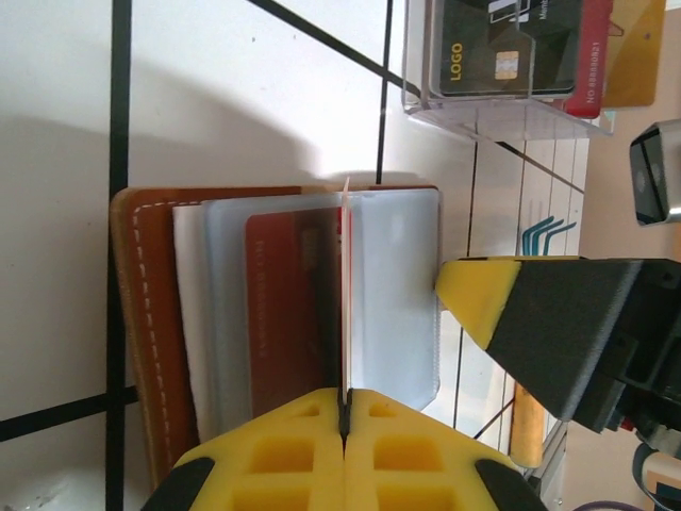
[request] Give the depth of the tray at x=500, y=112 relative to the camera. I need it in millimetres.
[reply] 183
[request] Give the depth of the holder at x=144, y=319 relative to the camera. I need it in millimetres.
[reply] 85
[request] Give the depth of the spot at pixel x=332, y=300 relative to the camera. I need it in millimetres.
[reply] 124
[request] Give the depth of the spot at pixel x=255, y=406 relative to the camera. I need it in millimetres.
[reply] 102
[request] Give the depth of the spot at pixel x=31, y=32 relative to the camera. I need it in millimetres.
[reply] 74
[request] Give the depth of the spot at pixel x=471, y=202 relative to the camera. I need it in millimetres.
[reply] 245
